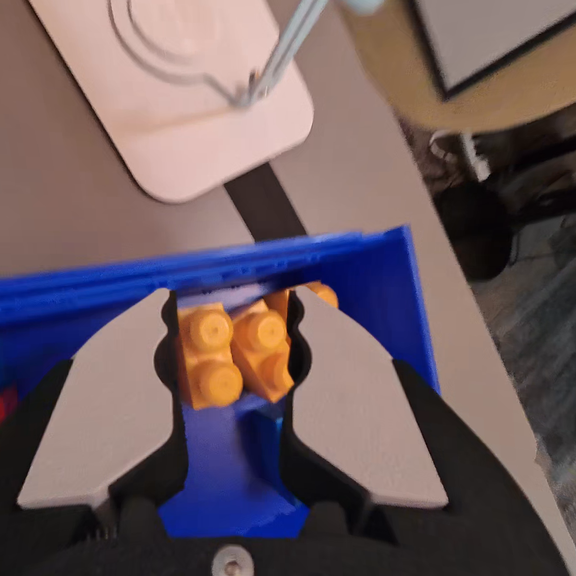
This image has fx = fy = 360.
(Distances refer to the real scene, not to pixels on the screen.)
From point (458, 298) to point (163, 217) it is 30.6 centimetres.
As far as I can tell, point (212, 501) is 24.9 centimetres from the camera.
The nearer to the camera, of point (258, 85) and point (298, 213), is point (258, 85).
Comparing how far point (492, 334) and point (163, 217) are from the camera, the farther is point (492, 334).
